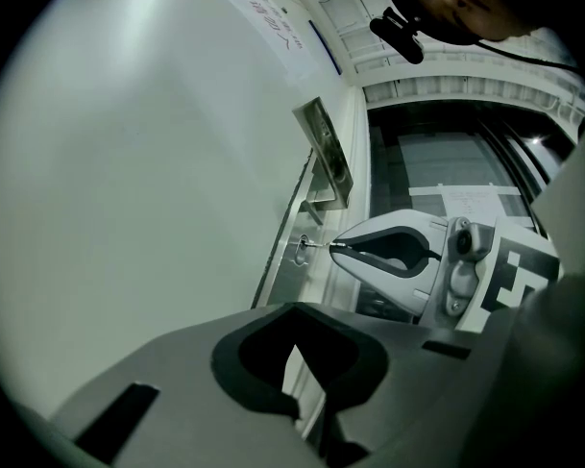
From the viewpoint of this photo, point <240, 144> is 116 mm away.
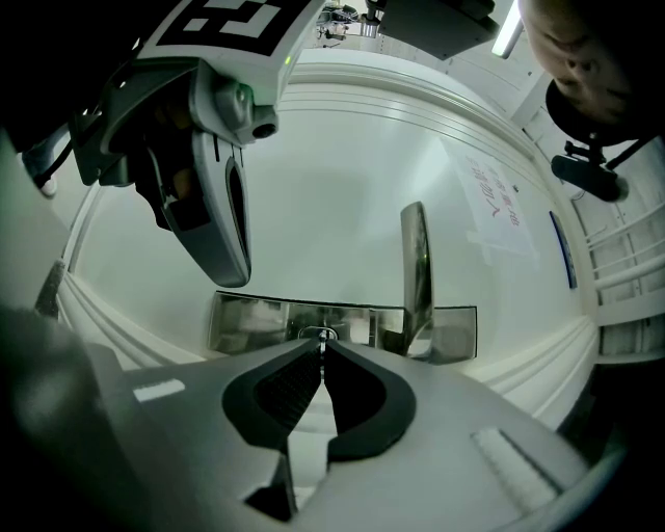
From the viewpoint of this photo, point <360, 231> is 191 mm away.
